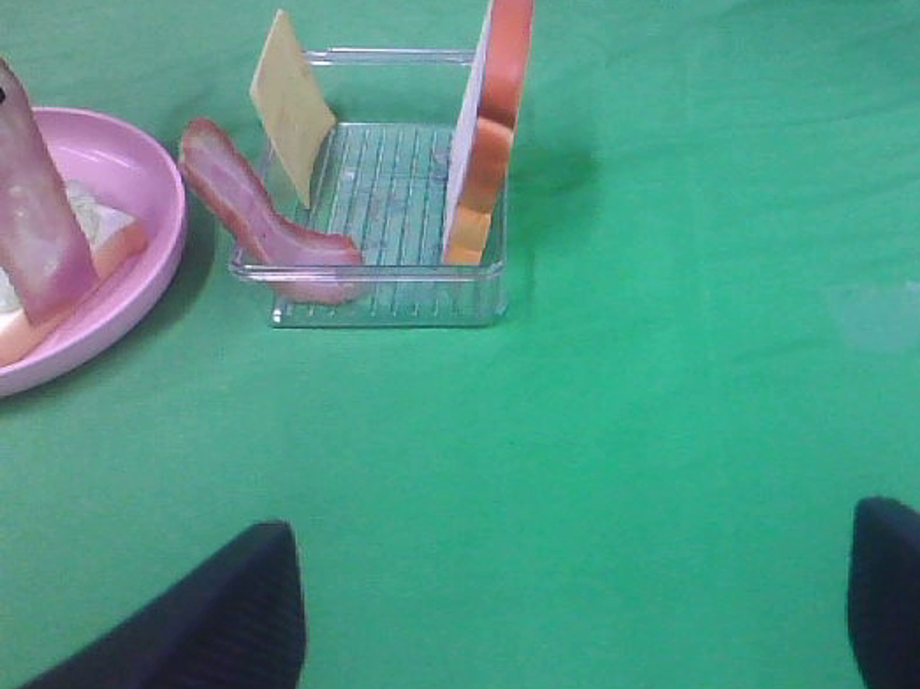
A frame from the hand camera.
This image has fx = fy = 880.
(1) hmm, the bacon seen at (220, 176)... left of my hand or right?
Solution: Left.
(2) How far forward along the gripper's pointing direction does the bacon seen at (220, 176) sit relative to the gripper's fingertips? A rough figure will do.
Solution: 0.33 m.
